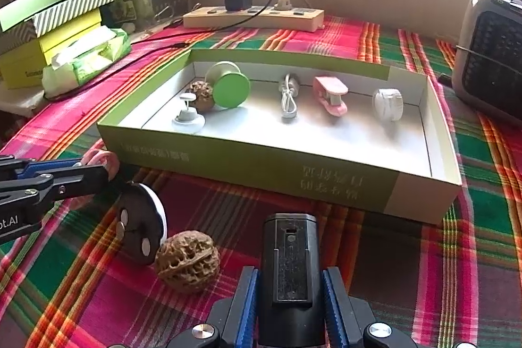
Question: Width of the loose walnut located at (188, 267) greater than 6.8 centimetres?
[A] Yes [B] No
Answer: B

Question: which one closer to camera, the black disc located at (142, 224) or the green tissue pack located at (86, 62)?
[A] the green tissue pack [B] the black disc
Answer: B

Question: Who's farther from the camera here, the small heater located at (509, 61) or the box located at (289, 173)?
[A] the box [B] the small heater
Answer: B

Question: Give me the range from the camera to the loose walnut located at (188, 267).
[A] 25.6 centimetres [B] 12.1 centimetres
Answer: B

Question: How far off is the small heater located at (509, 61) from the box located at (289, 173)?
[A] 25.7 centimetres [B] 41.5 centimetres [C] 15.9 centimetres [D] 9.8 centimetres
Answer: A

